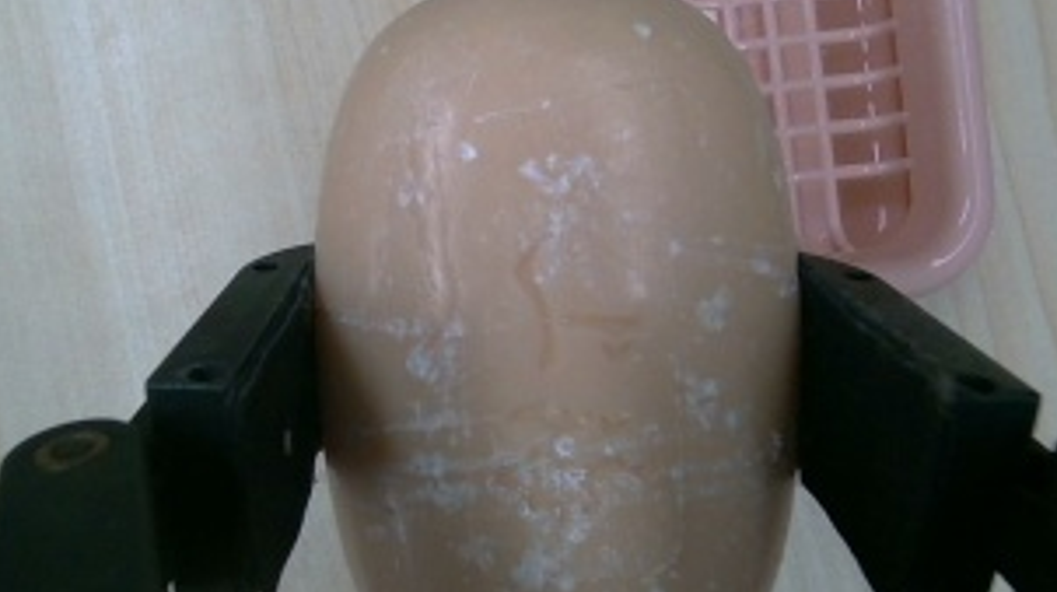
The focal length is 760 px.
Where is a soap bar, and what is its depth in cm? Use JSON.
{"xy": [561, 317], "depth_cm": 7.2}
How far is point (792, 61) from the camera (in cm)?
16.7
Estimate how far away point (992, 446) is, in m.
0.065
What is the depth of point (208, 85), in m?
0.178
